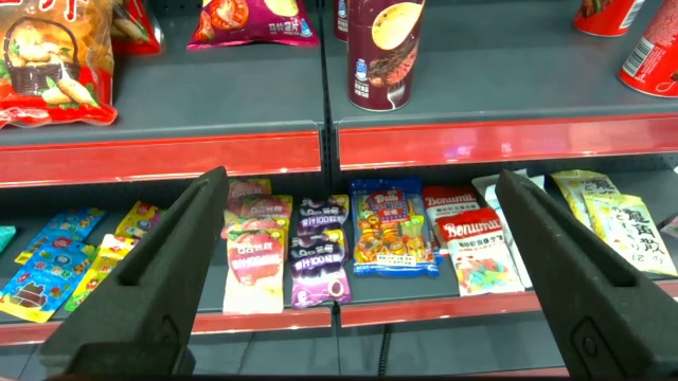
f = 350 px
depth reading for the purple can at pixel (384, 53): 30.8cm.
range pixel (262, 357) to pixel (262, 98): 54.7cm.
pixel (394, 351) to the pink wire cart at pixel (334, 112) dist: Can't see any pink wire cart.
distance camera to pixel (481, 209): 73.3cm.
